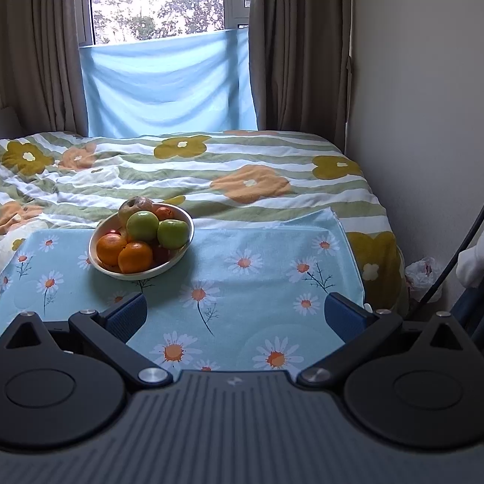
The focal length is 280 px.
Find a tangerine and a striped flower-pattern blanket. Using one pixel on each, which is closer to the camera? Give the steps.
Tangerine: pixel (135, 257), depth ≈ 40.7 cm
Striped flower-pattern blanket: pixel (232, 178), depth ≈ 104.1 cm
Depths: 40.7 < 104.1
Closer to the camera: tangerine
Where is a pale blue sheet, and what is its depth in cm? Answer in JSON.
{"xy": [189, 83], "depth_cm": 152.1}
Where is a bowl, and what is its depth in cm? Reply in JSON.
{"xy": [110, 224], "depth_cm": 51.5}
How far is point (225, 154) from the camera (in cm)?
119.6
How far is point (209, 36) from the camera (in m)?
1.34
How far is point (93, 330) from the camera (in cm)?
7.5
